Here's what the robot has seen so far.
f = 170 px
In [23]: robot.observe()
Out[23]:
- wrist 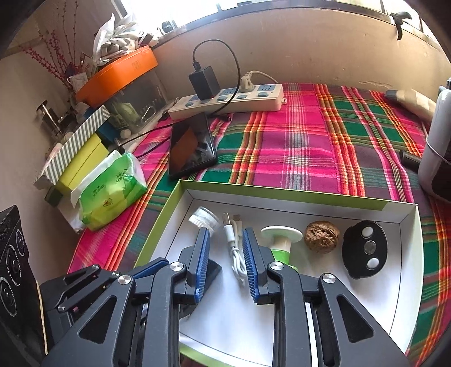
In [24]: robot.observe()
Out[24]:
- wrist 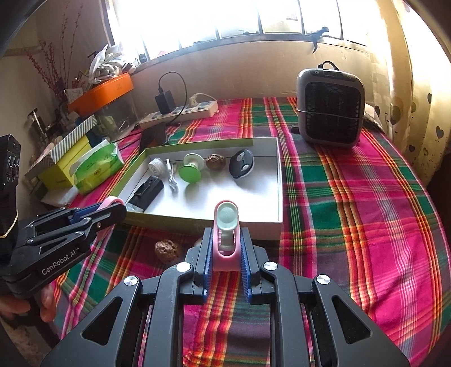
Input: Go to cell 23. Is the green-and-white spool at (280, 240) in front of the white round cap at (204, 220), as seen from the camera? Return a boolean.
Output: True
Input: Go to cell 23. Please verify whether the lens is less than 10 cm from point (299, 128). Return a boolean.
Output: False
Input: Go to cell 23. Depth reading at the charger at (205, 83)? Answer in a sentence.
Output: Measured from the camera, the charger at (205, 83) is 29.6 cm away.
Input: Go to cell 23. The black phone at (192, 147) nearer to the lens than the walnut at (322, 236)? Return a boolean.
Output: False
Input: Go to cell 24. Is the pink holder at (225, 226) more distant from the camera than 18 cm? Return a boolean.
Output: False
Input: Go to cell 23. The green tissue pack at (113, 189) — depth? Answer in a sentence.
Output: Along the camera's viewing axis, the green tissue pack at (113, 189) is 21.6 cm out.
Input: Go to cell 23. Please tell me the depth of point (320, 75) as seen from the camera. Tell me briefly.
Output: In camera coordinates, point (320, 75) has a depth of 30.5 cm.
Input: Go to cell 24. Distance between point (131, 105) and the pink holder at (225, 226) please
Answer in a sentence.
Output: The distance separating point (131, 105) and the pink holder at (225, 226) is roughly 68.4 cm.
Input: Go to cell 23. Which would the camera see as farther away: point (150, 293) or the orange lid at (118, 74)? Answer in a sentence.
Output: When point (150, 293) and the orange lid at (118, 74) are compared by camera distance, the farther is the orange lid at (118, 74).
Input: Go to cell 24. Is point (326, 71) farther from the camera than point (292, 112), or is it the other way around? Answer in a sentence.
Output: Between point (326, 71) and point (292, 112), the object deeper in the scene is point (292, 112).
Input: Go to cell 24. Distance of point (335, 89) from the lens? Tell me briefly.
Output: The distance between the lens and point (335, 89) is 18.7 cm.
